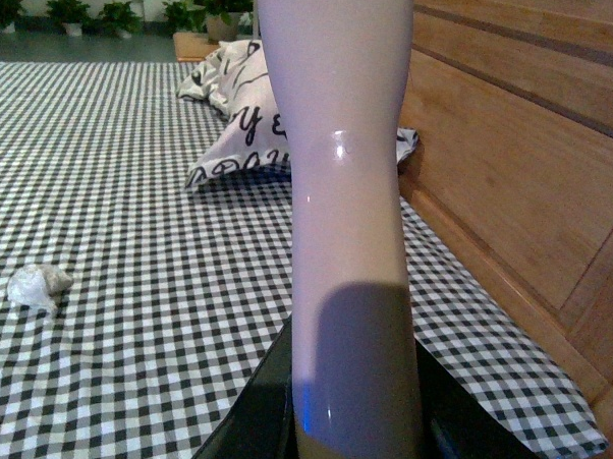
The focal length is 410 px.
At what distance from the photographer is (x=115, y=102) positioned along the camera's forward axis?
107.1 cm

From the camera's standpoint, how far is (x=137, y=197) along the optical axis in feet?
2.262

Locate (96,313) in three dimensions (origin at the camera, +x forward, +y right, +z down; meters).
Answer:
(0.470, -0.246, 0.099)

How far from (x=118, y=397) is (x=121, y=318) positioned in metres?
0.107

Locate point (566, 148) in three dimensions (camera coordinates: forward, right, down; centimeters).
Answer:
(45.1, 29.1, -9.1)

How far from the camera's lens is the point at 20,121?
909mm

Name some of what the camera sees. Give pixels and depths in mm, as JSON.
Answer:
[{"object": "pale handle", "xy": [337, 191], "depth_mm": 80}]

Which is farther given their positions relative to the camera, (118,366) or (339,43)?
(118,366)

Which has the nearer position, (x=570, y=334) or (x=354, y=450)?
(x=354, y=450)

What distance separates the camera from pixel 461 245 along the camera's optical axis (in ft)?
2.090

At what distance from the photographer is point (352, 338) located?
7.0 cm

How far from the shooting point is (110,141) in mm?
869

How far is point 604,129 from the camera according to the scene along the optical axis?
40.9 centimetres

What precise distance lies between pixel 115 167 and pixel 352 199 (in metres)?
0.800

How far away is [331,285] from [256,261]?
1.680ft

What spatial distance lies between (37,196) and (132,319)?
1.154 ft

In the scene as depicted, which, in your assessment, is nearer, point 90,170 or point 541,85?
point 541,85

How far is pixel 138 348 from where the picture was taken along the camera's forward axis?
43.4cm
